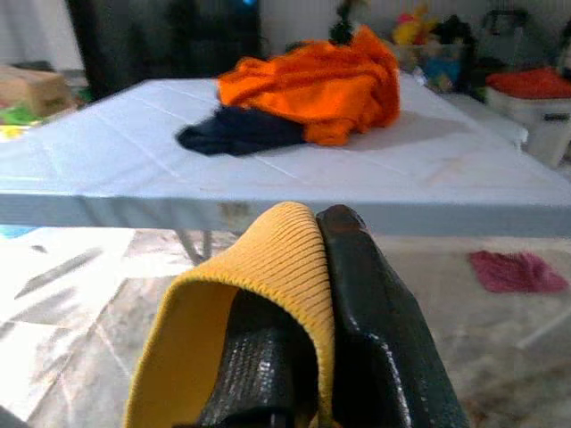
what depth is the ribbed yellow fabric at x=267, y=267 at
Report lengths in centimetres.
It's about 6.0 centimetres away.
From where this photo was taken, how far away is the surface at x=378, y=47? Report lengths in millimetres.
Estimated at 527 millimetres.
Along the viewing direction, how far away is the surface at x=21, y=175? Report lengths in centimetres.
Approximately 40.1 centimetres.
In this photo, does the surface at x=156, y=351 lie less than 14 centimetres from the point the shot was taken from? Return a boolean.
true
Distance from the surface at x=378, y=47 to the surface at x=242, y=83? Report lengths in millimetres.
I get 209 millimetres.
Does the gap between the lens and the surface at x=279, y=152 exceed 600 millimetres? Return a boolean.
false
